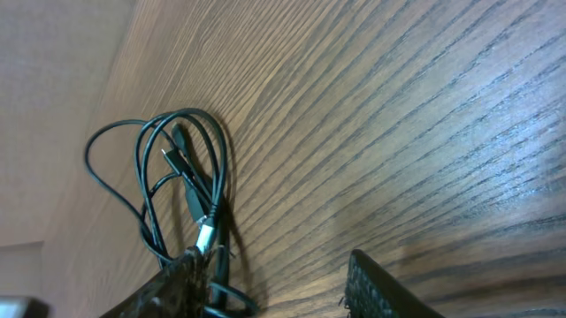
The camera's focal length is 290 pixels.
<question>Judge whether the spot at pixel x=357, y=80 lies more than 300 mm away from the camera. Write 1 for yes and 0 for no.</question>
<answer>0</answer>
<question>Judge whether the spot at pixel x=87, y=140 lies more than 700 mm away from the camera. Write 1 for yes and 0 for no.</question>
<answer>0</answer>
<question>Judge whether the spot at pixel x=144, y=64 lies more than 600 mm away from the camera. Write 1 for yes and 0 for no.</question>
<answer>0</answer>
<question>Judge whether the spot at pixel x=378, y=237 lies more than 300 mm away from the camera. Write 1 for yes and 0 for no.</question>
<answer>0</answer>
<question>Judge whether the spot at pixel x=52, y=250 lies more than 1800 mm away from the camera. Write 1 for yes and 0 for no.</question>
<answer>0</answer>
